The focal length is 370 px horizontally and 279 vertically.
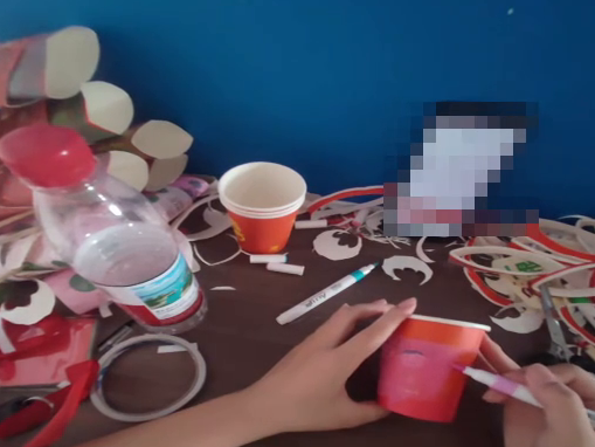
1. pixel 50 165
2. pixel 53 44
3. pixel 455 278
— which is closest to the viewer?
pixel 50 165

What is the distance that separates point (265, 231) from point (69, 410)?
9.11 inches

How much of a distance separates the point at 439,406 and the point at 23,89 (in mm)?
388

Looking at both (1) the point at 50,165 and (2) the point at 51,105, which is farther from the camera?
(2) the point at 51,105

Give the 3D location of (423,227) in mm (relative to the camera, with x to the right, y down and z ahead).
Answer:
(136, 8, 419)

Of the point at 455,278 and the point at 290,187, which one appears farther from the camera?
the point at 455,278

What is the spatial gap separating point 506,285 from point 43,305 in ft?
1.360

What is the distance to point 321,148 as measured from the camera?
16.36 inches

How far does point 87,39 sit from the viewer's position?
0.302m

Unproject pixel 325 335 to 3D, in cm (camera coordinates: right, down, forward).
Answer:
(2.1, 10.6, 25.3)

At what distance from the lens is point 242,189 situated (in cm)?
33.9

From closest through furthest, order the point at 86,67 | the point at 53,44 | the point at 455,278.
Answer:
the point at 53,44 < the point at 86,67 < the point at 455,278

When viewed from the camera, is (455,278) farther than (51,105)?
Yes

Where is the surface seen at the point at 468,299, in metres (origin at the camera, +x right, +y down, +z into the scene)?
(0.160, 0.095, 0.347)

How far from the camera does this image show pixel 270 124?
15.80 inches

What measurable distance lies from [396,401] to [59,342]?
28.2cm

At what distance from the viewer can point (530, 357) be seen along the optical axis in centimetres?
30.7

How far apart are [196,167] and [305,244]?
16.2 centimetres

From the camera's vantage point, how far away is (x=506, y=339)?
0.324 metres

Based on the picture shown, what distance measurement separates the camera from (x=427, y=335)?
0.777ft

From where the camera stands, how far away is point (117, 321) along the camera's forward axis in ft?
0.988

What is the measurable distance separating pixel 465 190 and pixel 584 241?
0.139m

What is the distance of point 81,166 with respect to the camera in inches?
6.28
